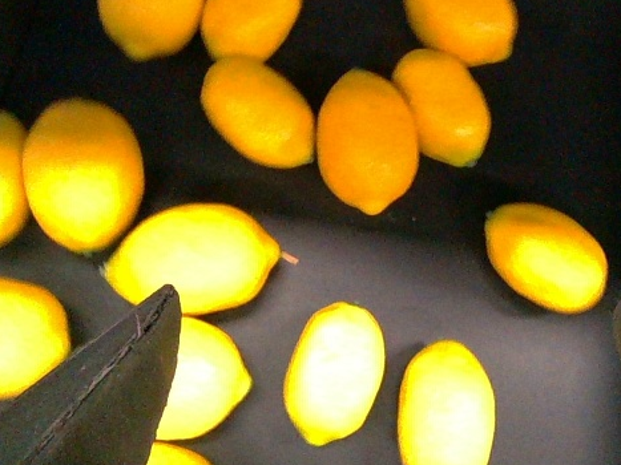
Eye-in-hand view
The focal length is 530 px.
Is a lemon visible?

Yep

